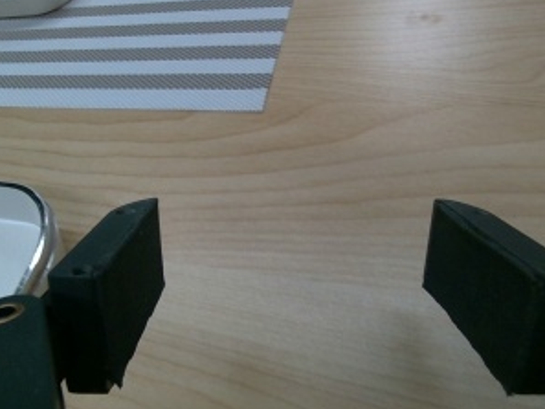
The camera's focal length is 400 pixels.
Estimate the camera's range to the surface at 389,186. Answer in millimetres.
~157 millimetres
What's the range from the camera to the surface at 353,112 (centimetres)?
~17.9 centimetres
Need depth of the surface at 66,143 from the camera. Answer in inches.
~7.8 inches
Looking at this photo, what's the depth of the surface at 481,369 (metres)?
~0.119 metres
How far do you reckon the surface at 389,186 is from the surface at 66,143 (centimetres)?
~15.7 centimetres
